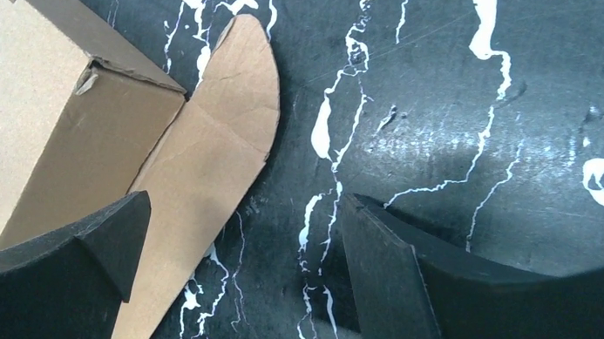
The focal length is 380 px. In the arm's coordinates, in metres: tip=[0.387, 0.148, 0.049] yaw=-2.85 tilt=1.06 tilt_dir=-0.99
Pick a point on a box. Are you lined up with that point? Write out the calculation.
Box: at (44, 122)
Going straight down, the gripper lands at: (275, 200)
Offset right in the image ≈ -0.072 m
Offset up in the image ≈ 0.032 m
Image right, in the arm's axes = (cos(yaw), sin(yaw)) = (cos(-2.85), sin(-2.85)) = (-0.958, -0.287)
Image up, in the arm's axes = (-sin(yaw), cos(yaw)) = (0.287, -0.958)
Move = offset right × image right + offset up × image up = -0.072 × (-0.958, -0.287) + 0.032 × (0.287, -0.958) = (0.078, -0.010) m
New position = tip + move = (0.387, 0.148) + (0.078, -0.010) = (0.465, 0.138) m
Distance to move = √(0.078² + (-0.010)²) = 0.079 m
Lined up (within 0.02 m)? 0.079 ≥ 0.02, so no
